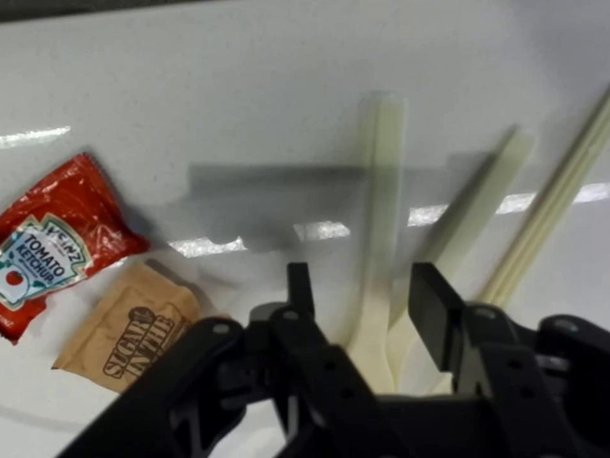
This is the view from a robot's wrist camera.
(1) Which lies at the greater depth: point 165,113 or point 543,186?
Solution: point 543,186
(2) Would you say point 487,20 is behind point 7,390, depth-wise, from the camera's view?
Solution: no
(3) Estimate the real-world distance between the spoon at 381,216 and point 165,113. (Unit: centimeters)
Solution: 8.4 centimetres
(4) How far back from the lens is the spoon at 381,216 (centimeters)?
Solution: 17.4 centimetres
